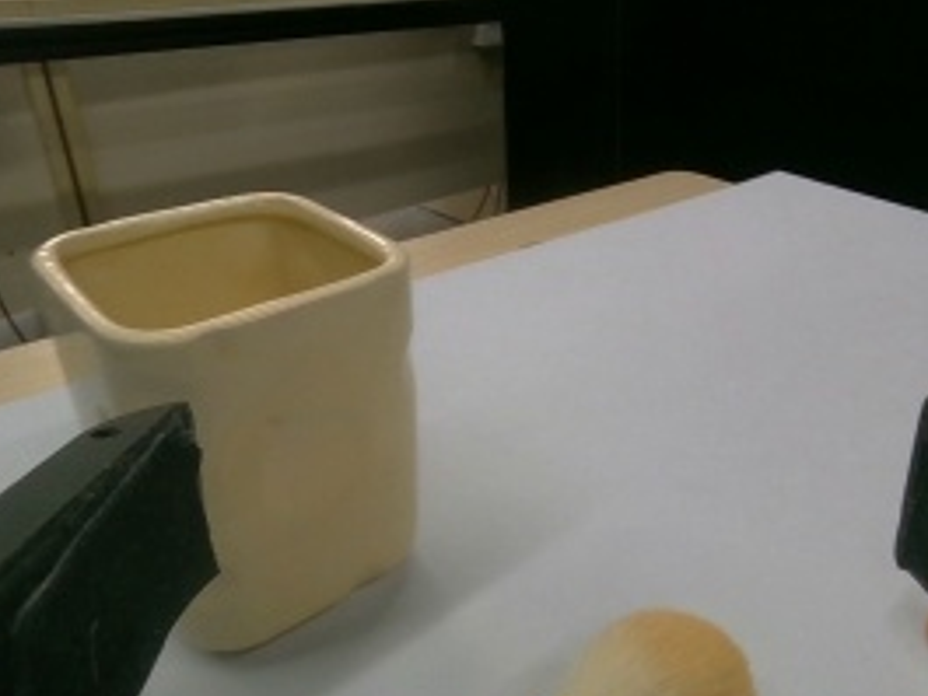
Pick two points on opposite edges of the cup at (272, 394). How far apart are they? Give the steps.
True size ≈ 12.7 cm
Edges: (192, 209), (357, 587)
Apparent size = √((357 − 192)² + (587 − 209)²) = 412 px
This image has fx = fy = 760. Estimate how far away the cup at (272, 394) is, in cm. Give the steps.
Depth = focal length × true size / apparent size = 760 × 12.7 / 412 = 23.4 cm
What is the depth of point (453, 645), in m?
0.228
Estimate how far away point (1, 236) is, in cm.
126.1
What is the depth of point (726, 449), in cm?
31.4
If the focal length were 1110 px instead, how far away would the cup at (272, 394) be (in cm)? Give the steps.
Depth = focal length × true size / apparent size = 1110 × 12.7 / 412 = 34.2 cm
